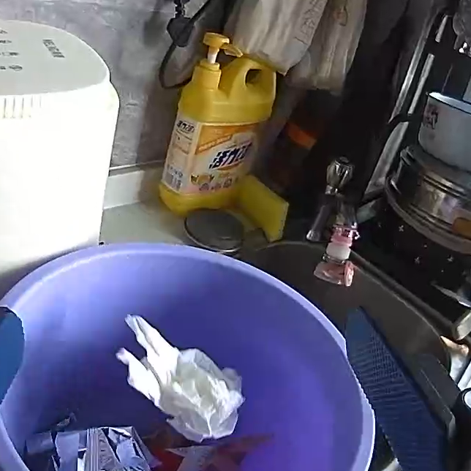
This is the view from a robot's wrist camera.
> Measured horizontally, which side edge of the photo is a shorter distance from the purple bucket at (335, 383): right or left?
Right.
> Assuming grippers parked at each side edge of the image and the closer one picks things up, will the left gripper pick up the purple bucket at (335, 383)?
No.
